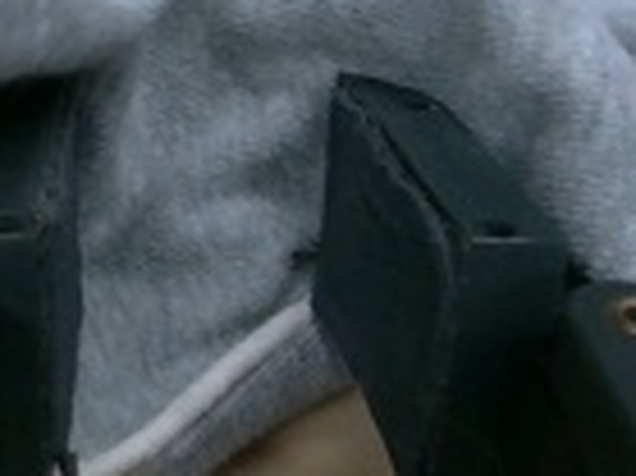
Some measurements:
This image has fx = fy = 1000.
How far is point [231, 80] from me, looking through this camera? around 9 cm
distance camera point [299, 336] around 9 cm
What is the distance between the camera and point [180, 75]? around 9 cm
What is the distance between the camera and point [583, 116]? around 9 cm
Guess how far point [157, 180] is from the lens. around 9 cm
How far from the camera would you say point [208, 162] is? around 9 cm
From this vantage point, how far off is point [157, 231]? around 9 cm
